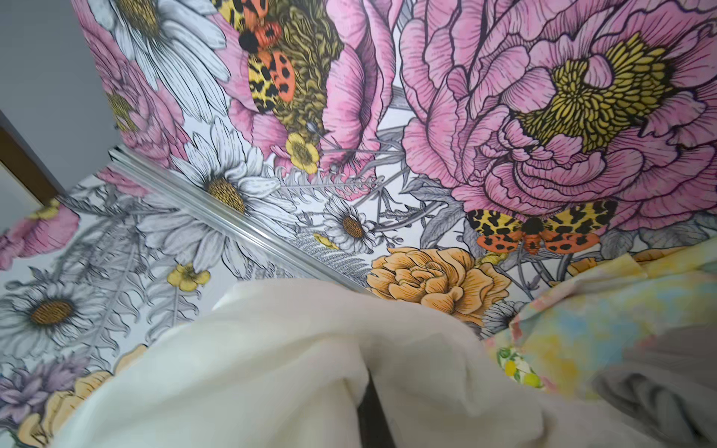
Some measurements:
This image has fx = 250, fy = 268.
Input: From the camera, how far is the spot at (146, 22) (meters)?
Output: Around 0.34m
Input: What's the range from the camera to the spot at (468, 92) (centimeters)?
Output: Around 26cm
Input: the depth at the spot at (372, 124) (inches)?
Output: Around 13in
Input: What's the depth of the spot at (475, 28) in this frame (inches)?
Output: Around 9in
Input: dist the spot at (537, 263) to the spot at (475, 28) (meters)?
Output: Around 0.31m
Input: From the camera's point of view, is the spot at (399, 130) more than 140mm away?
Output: Yes
